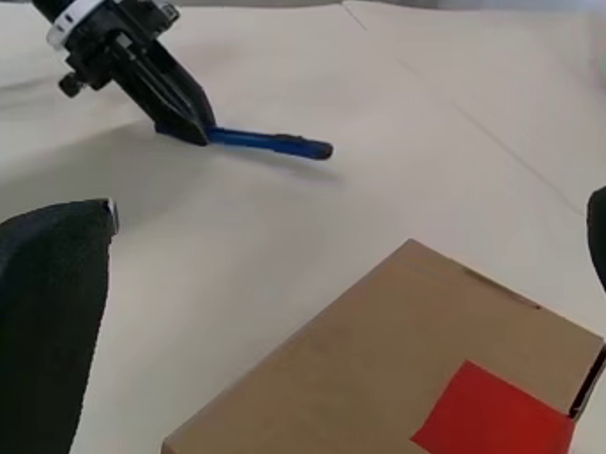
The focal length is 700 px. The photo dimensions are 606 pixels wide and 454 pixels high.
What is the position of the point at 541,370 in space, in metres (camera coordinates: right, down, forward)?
(0.089, 0.053, 0.260)

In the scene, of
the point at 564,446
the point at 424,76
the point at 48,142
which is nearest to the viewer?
the point at 564,446

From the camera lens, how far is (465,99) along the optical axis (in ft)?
2.046

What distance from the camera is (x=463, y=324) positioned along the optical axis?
278 millimetres

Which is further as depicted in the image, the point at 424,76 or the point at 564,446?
the point at 424,76

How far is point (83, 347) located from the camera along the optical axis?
93 mm

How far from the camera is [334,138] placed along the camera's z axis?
1.690 ft

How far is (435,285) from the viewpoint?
0.973ft

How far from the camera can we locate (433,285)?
0.972 feet

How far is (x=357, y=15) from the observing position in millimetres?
768

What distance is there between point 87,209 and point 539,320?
22.9 centimetres

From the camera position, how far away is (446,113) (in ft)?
1.935

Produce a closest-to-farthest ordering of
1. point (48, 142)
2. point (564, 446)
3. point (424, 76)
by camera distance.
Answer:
point (564, 446)
point (48, 142)
point (424, 76)

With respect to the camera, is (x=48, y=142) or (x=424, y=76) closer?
(x=48, y=142)

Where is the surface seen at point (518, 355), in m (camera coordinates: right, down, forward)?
(0.082, 0.049, 0.266)

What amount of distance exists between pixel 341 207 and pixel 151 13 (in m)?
0.173

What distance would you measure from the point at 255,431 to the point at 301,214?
22.4 cm

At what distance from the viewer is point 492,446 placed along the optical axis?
8.90 inches

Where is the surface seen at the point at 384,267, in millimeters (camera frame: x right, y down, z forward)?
(35, 17, 298)

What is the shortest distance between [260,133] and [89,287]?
39.0cm

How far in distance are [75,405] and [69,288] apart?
0.57 inches

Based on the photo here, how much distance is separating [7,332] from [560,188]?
497mm
